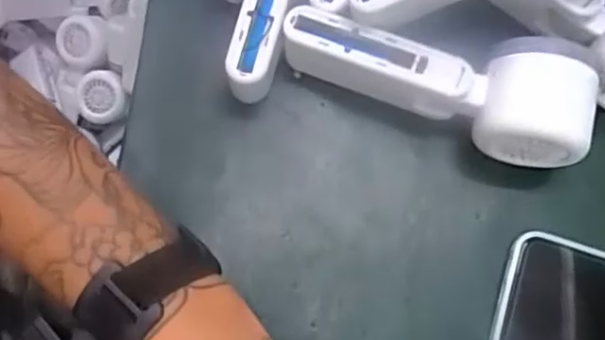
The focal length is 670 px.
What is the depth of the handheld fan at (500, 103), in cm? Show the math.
Edges: (284, 56), (597, 100)
Actual size: about 16.9 cm
Apparent size = sqrt((597 - 284)^2 + (100 - 56)^2) = 316 px
Distance = focal length * actual size / apparent size = 670 * 16.9 / 316 = 35.8 cm
